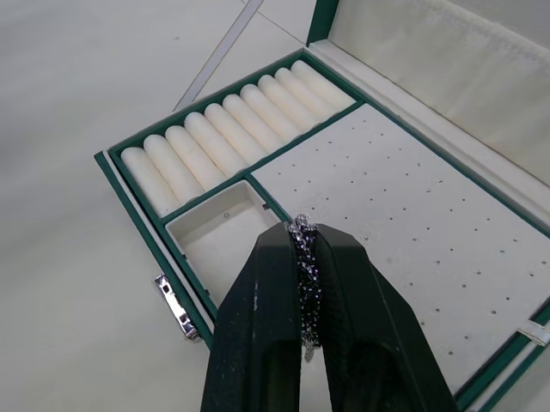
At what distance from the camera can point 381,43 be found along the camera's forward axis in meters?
0.22

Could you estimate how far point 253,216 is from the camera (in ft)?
0.60

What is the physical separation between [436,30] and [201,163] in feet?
0.52

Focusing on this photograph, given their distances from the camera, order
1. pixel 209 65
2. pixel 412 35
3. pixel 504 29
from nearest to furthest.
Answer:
pixel 504 29 → pixel 412 35 → pixel 209 65

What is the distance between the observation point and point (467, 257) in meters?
0.15

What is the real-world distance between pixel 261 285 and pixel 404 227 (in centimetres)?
10.9

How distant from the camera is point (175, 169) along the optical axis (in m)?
0.18

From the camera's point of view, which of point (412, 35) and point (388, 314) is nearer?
point (388, 314)

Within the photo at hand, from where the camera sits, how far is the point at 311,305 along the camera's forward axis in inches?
3.00

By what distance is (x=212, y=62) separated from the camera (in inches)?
12.41

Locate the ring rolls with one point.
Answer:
(228, 138)

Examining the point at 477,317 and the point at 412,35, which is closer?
the point at 477,317

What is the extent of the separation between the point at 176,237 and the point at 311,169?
3.11 inches

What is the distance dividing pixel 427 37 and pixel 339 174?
4.23 inches

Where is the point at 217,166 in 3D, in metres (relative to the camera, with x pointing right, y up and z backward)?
(-0.032, 0.021, -0.187)

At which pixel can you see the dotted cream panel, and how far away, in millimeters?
(404, 233), 154 millimeters

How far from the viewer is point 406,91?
0.22m

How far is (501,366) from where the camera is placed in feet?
0.41

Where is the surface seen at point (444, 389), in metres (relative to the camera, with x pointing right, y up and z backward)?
(0.028, -0.031, -0.055)
